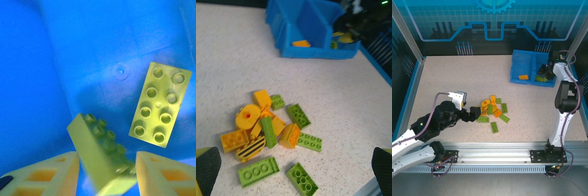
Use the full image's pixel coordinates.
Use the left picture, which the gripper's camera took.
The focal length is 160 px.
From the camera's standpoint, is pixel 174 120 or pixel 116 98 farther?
pixel 116 98

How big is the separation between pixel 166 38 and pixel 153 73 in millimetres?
38

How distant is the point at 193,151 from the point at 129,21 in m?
0.130

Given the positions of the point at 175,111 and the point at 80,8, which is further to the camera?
the point at 80,8

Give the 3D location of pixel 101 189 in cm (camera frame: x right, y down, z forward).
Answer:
(0.3, 6.6, 11.4)

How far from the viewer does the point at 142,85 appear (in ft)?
0.476

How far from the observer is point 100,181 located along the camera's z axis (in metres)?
0.116

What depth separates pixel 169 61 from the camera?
13.6 cm

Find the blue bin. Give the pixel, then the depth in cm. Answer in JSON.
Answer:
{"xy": [26, 61], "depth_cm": 13.6}

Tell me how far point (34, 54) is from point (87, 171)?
11.1 cm

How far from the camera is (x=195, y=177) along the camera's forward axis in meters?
0.059

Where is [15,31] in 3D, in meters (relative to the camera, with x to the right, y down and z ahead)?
(-0.067, -0.055, 0.133)

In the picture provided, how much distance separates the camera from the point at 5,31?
124 millimetres

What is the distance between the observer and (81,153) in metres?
0.133

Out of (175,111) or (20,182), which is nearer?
(20,182)

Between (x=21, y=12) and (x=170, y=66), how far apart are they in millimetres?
138

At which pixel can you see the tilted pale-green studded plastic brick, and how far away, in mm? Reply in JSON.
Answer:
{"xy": [100, 155], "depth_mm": 121}

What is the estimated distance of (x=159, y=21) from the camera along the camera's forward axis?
0.137 meters

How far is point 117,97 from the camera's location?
0.504 ft
